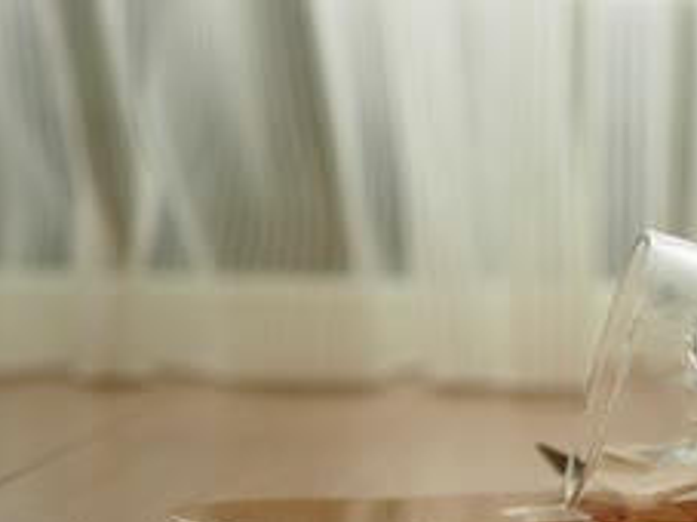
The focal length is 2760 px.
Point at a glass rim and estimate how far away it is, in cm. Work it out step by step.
Location: (609, 366)
Opposite edges: (569, 505), (649, 231)
Span in the image = √((649 − 569)² + (505 − 231)²) = 285 px
Actual span ≈ 7.9 cm
Depth = focal length × actual span ÷ span in the image = 2760 × 7.9 ÷ 285 = 76.5 cm
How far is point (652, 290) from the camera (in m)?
0.758
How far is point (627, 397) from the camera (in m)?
0.748
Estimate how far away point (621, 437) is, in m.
0.754
